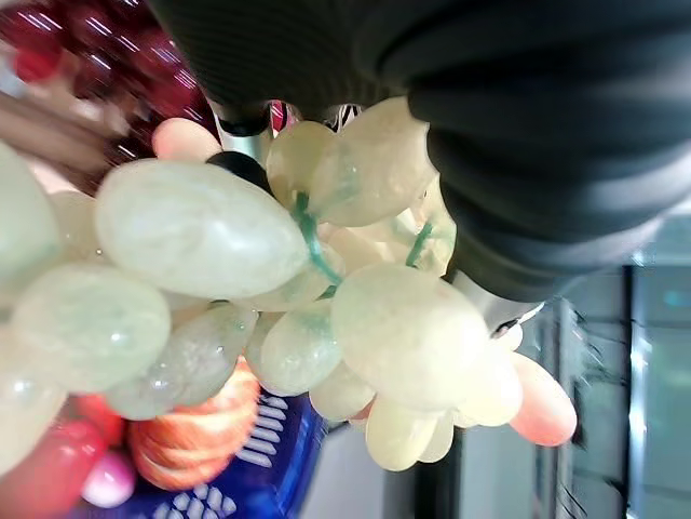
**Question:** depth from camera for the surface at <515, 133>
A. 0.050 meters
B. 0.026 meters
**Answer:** A.

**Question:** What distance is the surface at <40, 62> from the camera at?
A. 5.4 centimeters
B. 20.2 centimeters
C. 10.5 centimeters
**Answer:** B.

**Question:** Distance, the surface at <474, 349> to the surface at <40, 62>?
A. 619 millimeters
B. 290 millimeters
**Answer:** B.

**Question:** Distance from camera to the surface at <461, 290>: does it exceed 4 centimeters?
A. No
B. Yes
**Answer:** B.

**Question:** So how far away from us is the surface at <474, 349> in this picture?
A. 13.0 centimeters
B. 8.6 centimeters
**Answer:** B.

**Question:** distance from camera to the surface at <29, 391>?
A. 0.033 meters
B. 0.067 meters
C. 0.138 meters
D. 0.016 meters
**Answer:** B.

